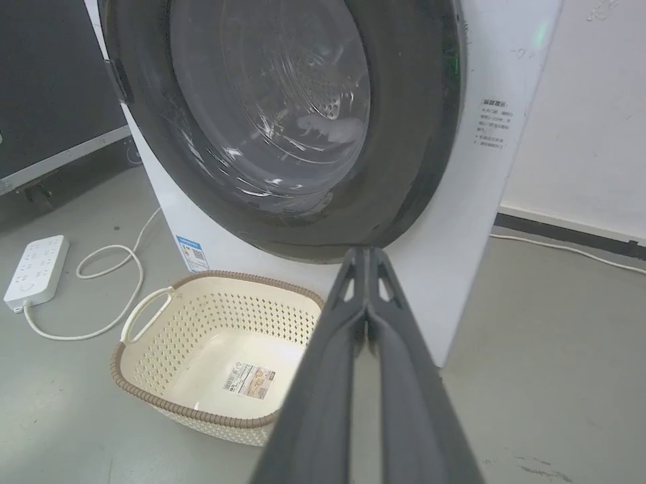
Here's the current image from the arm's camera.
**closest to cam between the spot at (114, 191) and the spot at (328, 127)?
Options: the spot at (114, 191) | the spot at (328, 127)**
the spot at (328, 127)

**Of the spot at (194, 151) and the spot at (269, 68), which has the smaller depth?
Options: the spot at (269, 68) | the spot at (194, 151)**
the spot at (269, 68)

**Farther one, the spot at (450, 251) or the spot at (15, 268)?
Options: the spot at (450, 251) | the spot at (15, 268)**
the spot at (15, 268)

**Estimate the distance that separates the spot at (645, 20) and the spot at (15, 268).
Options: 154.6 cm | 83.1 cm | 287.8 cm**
154.6 cm

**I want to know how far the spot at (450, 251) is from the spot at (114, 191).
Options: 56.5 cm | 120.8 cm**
120.8 cm

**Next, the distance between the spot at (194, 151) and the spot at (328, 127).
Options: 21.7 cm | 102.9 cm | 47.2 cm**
21.7 cm

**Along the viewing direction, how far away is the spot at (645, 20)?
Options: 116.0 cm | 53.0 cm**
53.0 cm

